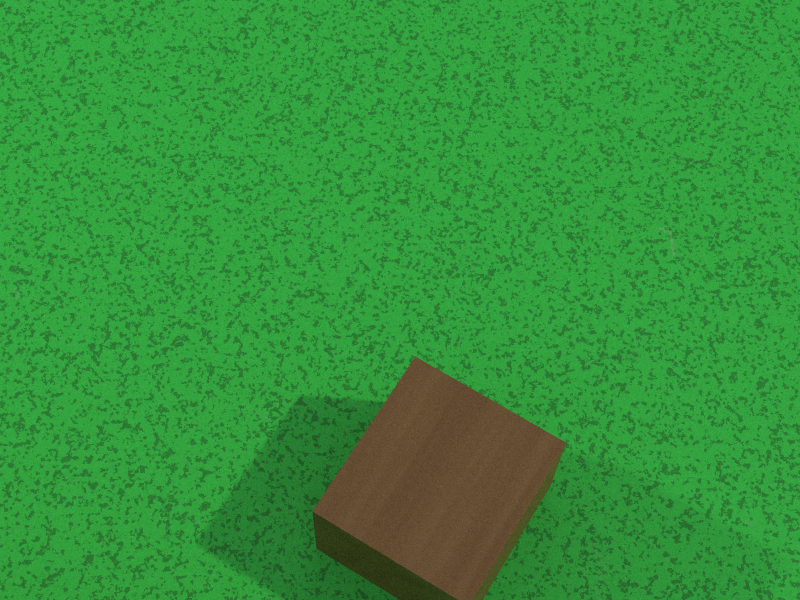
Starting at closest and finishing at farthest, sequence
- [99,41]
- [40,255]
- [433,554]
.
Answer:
[433,554] < [40,255] < [99,41]

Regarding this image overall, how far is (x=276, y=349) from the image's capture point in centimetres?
35.0

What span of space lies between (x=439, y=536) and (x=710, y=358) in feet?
0.30

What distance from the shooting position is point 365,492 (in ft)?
1.00

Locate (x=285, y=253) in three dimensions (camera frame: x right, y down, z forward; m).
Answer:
(-0.029, -0.012, 0.361)

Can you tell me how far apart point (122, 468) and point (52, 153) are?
88mm

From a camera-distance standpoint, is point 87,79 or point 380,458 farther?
point 87,79

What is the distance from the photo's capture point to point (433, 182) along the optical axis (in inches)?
14.61

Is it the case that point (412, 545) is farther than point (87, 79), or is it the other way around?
point (87, 79)

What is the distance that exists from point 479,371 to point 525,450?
1.65 inches

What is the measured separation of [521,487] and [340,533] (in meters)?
0.04

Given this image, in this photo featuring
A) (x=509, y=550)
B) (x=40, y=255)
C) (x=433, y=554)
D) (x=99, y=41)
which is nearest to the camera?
(x=433, y=554)

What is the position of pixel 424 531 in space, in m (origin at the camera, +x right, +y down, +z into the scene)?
(0.005, 0.048, 0.302)

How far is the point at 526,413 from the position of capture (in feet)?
1.13

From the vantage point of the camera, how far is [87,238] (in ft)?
1.19

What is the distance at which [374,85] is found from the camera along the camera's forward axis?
1.258 ft

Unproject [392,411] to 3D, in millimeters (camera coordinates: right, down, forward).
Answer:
(-2, 24, 313)

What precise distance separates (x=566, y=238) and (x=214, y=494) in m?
0.11

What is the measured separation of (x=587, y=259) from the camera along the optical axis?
0.36 meters

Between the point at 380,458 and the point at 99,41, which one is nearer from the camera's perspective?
the point at 380,458

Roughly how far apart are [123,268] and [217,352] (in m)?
0.03

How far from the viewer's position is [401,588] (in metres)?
0.32

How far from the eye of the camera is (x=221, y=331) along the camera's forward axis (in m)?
0.35
